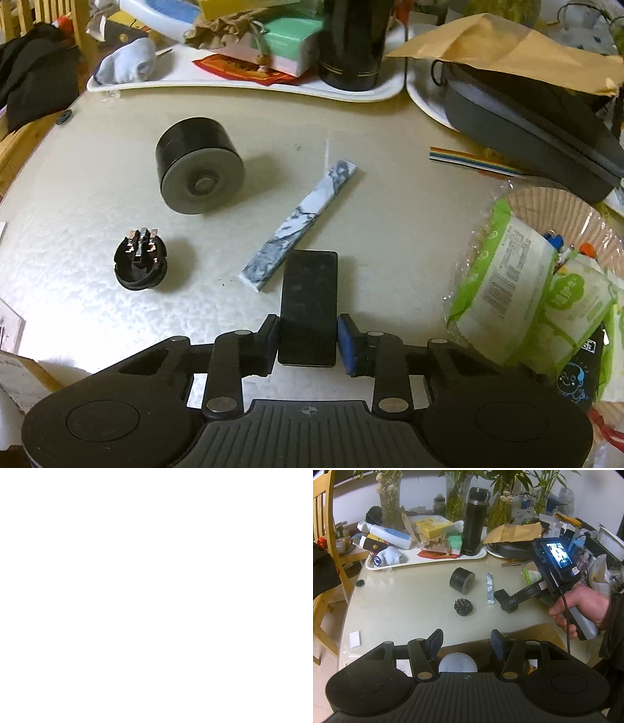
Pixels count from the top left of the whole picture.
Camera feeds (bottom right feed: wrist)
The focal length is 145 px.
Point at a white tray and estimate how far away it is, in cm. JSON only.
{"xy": [422, 561], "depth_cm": 41.2}
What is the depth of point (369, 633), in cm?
25.4
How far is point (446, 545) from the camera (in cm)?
43.2
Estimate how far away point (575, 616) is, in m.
0.189
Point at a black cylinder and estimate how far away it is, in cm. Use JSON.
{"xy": [461, 583], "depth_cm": 32.9}
